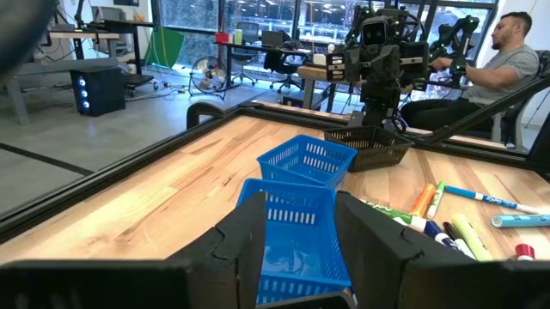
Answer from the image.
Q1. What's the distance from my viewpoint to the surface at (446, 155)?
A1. 65 cm.

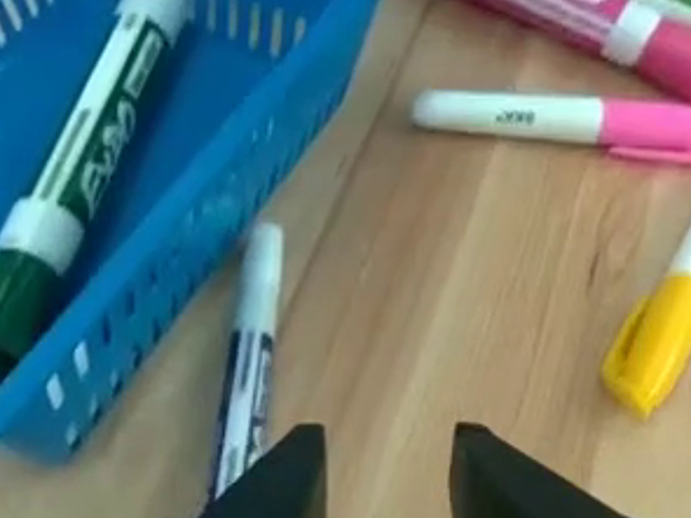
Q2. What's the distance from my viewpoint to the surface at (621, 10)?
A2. 23 cm.

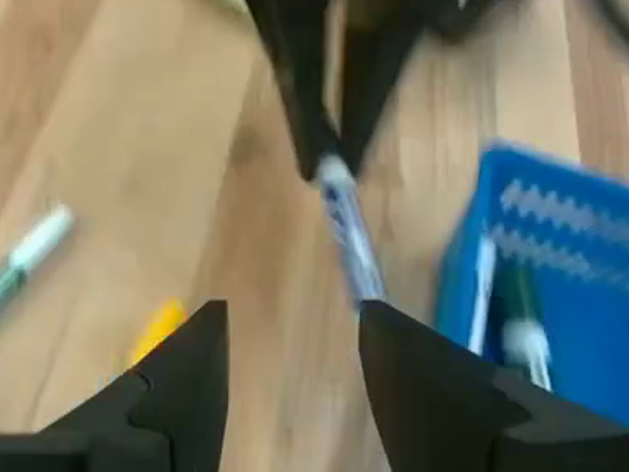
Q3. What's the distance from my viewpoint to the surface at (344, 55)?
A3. 18 cm.

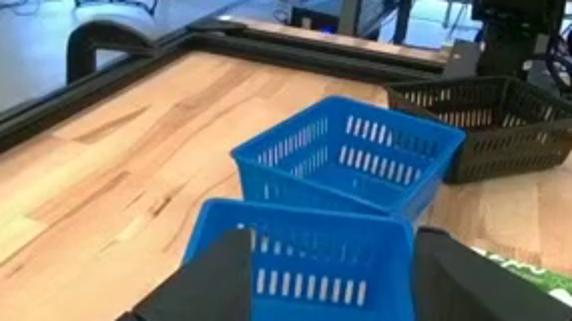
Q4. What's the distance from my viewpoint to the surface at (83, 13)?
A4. 421 cm.

